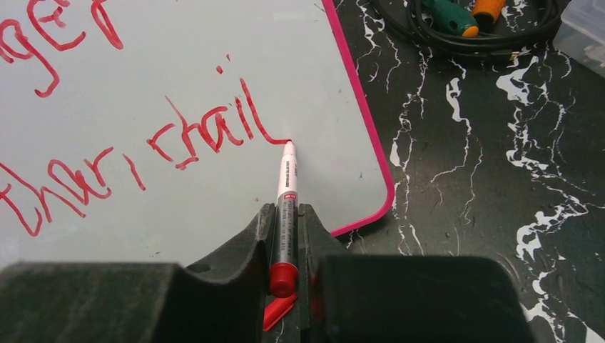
The spot at pixel [267, 229] and the spot at pixel [28, 127]: which of them is farther from the lens? Use a full sentence.

Of the spot at pixel [267, 229] and the spot at pixel [28, 127], the one farther from the camera is the spot at pixel [28, 127].

Tell me the distance between the camera and the spot at pixel [550, 189]. Use a full sentence.

Measured from the camera, the spot at pixel [550, 189] is 244 millimetres away.

Distance of the spot at pixel [28, 127] relative to the spot at pixel [267, 229]? Use a full sentence.

Between the spot at pixel [267, 229] and the spot at pixel [28, 127], the distance is 207 millimetres.

Say the depth of the spot at pixel [98, 69]. Use a full sentence.

From the lens, the spot at pixel [98, 69] is about 196 millimetres away.

What depth would a depth sensor at the camera report for the spot at pixel [32, 176]? Use a full sentence.

Measured from the camera, the spot at pixel [32, 176] is 223 millimetres away.

